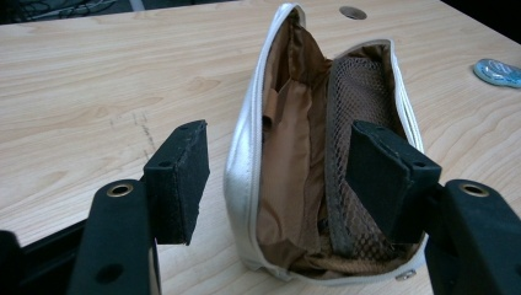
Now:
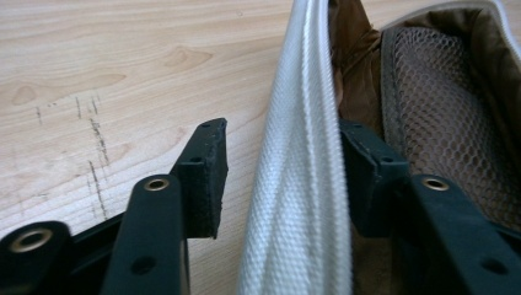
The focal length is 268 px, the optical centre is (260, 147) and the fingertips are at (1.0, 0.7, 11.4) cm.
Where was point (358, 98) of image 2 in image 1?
[318, 105]
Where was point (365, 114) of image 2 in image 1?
[320, 115]
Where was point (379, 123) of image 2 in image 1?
[324, 120]
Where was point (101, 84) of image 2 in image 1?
[147, 103]
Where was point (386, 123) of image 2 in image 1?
[328, 120]
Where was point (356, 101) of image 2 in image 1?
[317, 107]
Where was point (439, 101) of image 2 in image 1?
[360, 104]
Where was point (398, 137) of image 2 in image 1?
[334, 127]
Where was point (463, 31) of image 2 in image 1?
[381, 58]
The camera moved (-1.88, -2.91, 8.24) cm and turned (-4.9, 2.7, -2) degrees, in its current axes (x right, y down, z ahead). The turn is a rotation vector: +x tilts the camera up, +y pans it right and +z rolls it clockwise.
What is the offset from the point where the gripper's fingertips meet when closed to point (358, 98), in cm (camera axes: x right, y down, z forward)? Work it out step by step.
Match in image 1: (318, 105)
Lens distortion: small
With the camera's turn undone = (318, 105) rotated by (4.9, -2.7, 2) degrees = (308, 84)
Shift in x = 308 - 358 = -50 px
Pixels from centre = 308 - 260 = 48 px
Depth = (focal length * move right - pixels from centre * move ahead) / shift = (268 * (-1.88) - 48 * 8.24) / (-50) = (-503.84 - 395.52) / (-50) = -899.36 / (-50) = 18.0 cm
Right of the camera = (x - centre x) * depth / focal length = (358 - 260) * 18.0 / 268 = 6.6 cm
Down from the camera = (y - centre y) * depth / focal length = (98 - 147) * 18.0 / 268 = -3.3 cm
Offset = (right, down, depth) - fingertips = (6.6, -3.3, 18.0) - (1.0, 0.7, 11.4) = (5.6, -4.0, 6.6) cm
Between the fingers? no
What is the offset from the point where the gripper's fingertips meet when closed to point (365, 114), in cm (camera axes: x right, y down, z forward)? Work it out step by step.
Match in image 1: (320, 115)
Lens distortion: small
With the camera's turn undone = (320, 115) rotated by (4.9, -2.7, 2) degrees = (309, 94)
Shift in x = 309 - 365 = -56 px
Pixels from centre = 309 - 260 = 49 px
Depth = (focal length * move right - pixels from centre * move ahead) / shift = (268 * (-1.88) - 49 * 8.24) / (-56) = (-503.84 - 403.76) / (-56) = -907.6 / (-56) = 16.2 cm
Right of the camera = (x - centre x) * depth / focal length = (365 - 260) * 16.2 / 268 = 6.3 cm
Down from the camera = (y - centre y) * depth / focal length = (114 - 147) * 16.2 / 268 = -2.0 cm
Offset = (right, down, depth) - fingertips = (6.3, -2.0, 16.2) - (1.0, 0.7, 11.4) = (5.3, -2.7, 4.8) cm
Between the fingers? no
